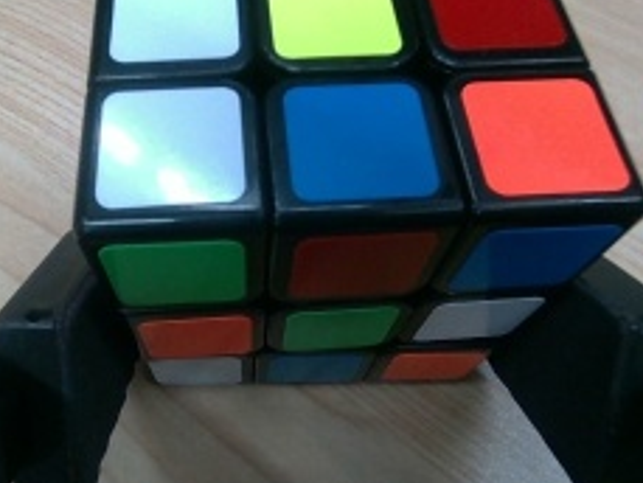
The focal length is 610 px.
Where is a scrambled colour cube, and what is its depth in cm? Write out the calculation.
Pixel: (332, 136)
Edges: (82, 140), (621, 140)
Size in the image = 621 - 82 = 539 px
Physical size ≈ 4.9 cm
Distance from the camera = focal length · physical size / size in the image = 610 · 4.9 / 539 = 5.5 cm
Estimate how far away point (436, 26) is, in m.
0.06
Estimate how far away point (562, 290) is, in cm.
6.9
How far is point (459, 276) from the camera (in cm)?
6.2
